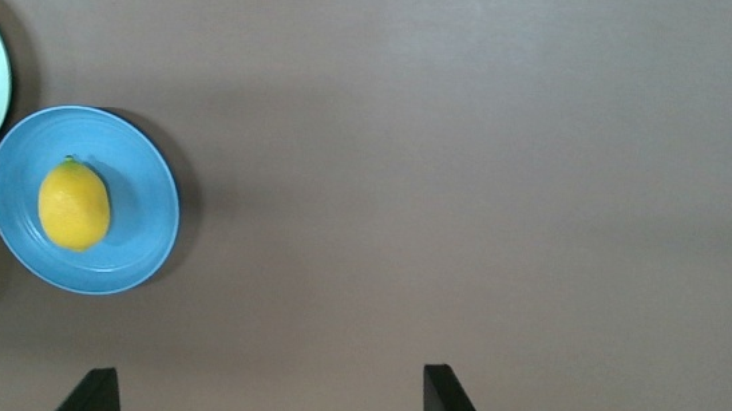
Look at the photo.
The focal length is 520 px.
[request] Which direction, left or right, would you tug the lemon to get it nearer the middle of the image?
[reply] right
[request] If you swept your gaze across the photo from one side edge to the other, which edge, left or right, should you start from to reach the lemon as late as possible?
[reply] right
